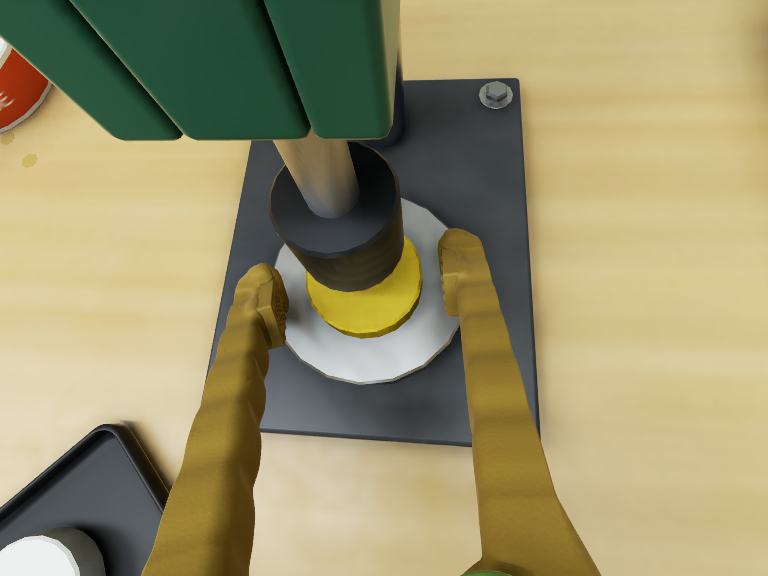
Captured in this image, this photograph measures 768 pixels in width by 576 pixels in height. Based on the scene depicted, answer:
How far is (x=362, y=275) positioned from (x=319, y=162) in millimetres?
46

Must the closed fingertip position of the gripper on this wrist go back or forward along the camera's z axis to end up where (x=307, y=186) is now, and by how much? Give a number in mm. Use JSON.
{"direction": "back", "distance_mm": 78}

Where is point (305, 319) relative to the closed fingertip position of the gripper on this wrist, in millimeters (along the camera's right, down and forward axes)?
(-28, 22, 12)

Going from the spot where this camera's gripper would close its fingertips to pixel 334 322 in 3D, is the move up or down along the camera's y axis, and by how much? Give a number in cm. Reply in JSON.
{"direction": "down", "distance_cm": 2.2}

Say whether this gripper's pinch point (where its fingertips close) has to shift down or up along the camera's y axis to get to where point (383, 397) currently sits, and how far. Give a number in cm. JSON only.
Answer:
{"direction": "down", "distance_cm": 6.1}

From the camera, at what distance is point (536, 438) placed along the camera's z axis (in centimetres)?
6.8

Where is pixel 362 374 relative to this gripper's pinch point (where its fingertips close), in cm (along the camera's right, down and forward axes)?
(0.0, 4.7, 0.2)

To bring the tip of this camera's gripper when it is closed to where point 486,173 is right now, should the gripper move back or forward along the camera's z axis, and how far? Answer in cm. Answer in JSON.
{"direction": "forward", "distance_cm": 4.8}

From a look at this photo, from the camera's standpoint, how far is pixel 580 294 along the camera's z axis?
20.7cm

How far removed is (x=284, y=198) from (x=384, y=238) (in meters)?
0.032

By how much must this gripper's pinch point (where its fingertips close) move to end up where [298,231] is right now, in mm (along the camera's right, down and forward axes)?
(-14, -9, -64)

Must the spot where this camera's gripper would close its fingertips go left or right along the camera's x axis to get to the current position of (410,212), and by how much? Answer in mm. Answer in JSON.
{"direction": "right", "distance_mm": 24}

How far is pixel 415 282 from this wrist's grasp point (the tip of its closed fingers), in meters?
0.025

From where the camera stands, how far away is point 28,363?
0.730 ft

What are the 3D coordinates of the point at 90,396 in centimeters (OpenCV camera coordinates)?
(-16.4, 6.1, 21.3)

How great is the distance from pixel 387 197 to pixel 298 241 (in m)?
0.029

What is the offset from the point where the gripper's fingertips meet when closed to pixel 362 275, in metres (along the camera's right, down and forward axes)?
(0.003, 0.003, -0.049)

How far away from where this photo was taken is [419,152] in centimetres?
22.9

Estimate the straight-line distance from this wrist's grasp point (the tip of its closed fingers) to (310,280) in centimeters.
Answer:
2.4

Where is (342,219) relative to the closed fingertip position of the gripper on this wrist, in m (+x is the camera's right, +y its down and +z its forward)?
(-0.002, -0.013, -0.064)
